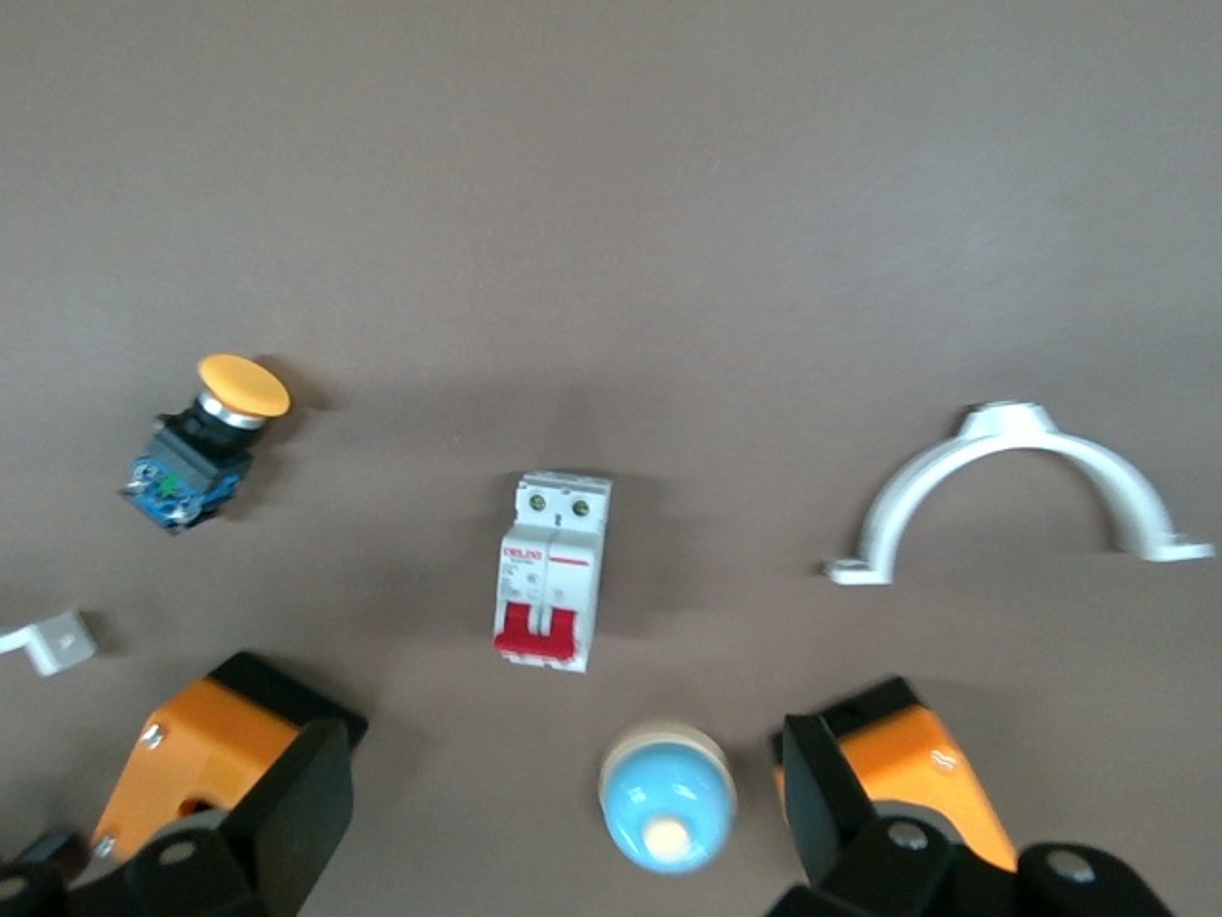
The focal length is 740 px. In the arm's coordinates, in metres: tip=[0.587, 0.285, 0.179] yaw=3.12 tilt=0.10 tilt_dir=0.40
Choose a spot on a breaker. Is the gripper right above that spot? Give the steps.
Breaker: at (556, 568)
Going straight down, the gripper lands at: (625, 528)
Error right in the picture ~ -0.022 m
Error up in the picture ~ 0.000 m
Picture right, in the arm's axes = (cos(yaw), sin(yaw)) = (cos(3.12), sin(3.12)) = (-1.000, 0.022)
Picture up, in the arm's axes = (-sin(yaw), cos(yaw)) = (-0.022, -1.000)
Move = error right * picture right + error up * picture up = -0.022 * (-1.000, 0.022) + 0.000 * (-0.022, -1.000) = (0.022, 0.000) m
Target = tip + move = (0.587, 0.285) + (0.022, 0.000) = (0.609, 0.285) m
Distance to move = sqrt(0.022**2 + 0.000**2) = 0.022 m
Lined up (within 0.02 m)? 0.022 >= 0.02, so no
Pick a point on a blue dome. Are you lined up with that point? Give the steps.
Blue dome: at (669, 793)
Going straight down, the gripper lands at: (625, 528)
Error right in the picture ~ 0.020 m
Error up in the picture ~ -0.113 m
Picture right, in the arm's axes = (cos(yaw), sin(yaw)) = (cos(3.12), sin(3.12)) = (-1.000, 0.022)
Picture up, in the arm's axes = (-sin(yaw), cos(yaw)) = (-0.022, -1.000)
Move = error right * picture right + error up * picture up = 0.020 * (-1.000, 0.022) + (-0.113) * (-0.022, -1.000) = (-0.018, 0.113) m
Target = tip + move = (0.587, 0.285) + (-0.018, 0.113) = (0.569, 0.398) m
Distance to move = sqrt((-0.018)**2 + 0.113**2) = 0.114 m
Lined up (within 0.02 m)? 0.114 >= 0.02, so no
